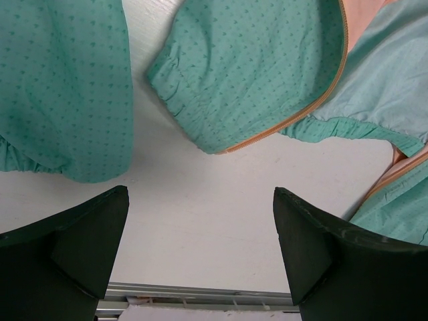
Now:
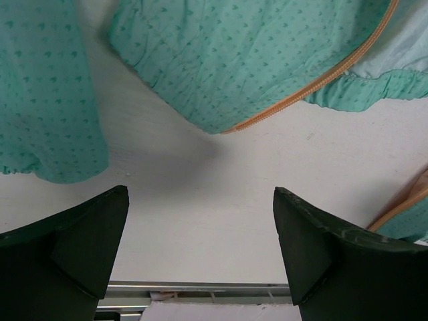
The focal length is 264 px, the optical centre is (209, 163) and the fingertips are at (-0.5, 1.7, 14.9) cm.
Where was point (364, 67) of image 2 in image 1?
[320, 113]
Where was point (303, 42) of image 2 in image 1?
[280, 92]
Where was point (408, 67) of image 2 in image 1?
[352, 116]
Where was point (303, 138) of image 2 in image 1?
[272, 161]
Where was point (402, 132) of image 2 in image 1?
[344, 162]
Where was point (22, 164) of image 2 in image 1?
[55, 164]
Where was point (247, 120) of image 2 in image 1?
[236, 144]
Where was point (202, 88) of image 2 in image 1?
[208, 119]
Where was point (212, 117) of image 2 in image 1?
[212, 140]
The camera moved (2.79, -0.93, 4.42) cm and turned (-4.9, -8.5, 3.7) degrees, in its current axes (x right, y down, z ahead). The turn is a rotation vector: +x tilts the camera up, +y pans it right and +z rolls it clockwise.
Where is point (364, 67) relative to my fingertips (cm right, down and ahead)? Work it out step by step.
Same point in image 1: (320, 113)
Lens distortion: small
Corrected for the turn = (320, 113) rotated by (4.9, 8.5, -3.7) degrees = (368, 75)
Disparity in y = 75 - 67 = 8 px, too small to triangulate
Depth ≈ 16.1 cm
Right of the camera ≈ 9.6 cm
Down from the camera ≈ -5.9 cm
From the fingertips = (right, down, depth) - fingertips = (9.6, -5.9, 16.1) - (-0.5, 1.7, 14.9) = (10.1, -7.6, 1.2) cm
Between the fingers? no
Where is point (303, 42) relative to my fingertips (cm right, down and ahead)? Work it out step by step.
Same point in image 1: (280, 92)
Lens distortion: small
Corrected for the turn = (280, 92) rotated by (4.9, 8.5, -3.7) degrees = (321, 56)
Disparity in x = 321 - 303 = 18 px
Pixels from centre = 321 - 209 = 112 px
Depth = (focal length * move right - pixels from centre * move ahead) / disparity = (264 * 2.79 - 112 * 4.42) / 18 = (736.56 - 495.04) / 18 = 241.52 / 18 = 13.4 cm
Right of the camera = (x - centre x) * depth / focal length = (303 - 209) * 13.4 / 264 = 4.8 cm
Down from the camera = (y - centre y) * depth / focal length = (42 - 163) * 13.4 / 264 = -6.1 cm
From the fingertips = (right, down, depth) - fingertips = (4.8, -6.1, 13.4) - (-0.5, 1.7, 14.9) = (5.3, -7.8, -1.5) cm
Between the fingers? no
